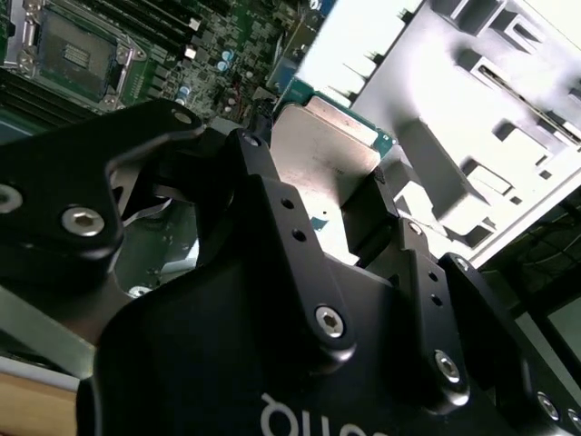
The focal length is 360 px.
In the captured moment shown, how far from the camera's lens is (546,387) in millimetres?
90

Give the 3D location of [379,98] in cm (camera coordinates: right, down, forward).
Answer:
(8.7, -11.2, 34.1)

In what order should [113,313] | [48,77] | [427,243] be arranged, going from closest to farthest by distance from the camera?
[113,313] → [427,243] → [48,77]

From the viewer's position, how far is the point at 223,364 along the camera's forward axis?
0.06 m

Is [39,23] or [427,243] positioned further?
[39,23]

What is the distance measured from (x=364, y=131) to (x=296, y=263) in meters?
0.09

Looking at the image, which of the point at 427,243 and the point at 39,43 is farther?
the point at 39,43

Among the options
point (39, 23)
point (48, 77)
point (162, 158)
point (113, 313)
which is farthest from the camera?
point (48, 77)

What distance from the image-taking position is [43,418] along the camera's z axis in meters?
1.01

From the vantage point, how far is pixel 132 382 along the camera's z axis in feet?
0.17

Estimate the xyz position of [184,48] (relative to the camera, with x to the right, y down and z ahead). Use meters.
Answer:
(-0.083, -0.135, 0.287)

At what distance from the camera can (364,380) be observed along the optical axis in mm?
70

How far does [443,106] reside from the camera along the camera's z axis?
1.132 feet

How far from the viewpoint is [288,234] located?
0.264 ft

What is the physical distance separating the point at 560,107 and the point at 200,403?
1.388 ft

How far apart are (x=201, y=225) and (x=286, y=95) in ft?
0.19

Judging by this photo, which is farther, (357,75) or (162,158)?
(357,75)

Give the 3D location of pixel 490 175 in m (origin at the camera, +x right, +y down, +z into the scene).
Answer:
(0.212, -0.043, 0.375)

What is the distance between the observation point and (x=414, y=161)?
0.33m

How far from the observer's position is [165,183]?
0.10m

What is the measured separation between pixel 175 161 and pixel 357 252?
0.08m

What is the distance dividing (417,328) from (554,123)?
1.156ft
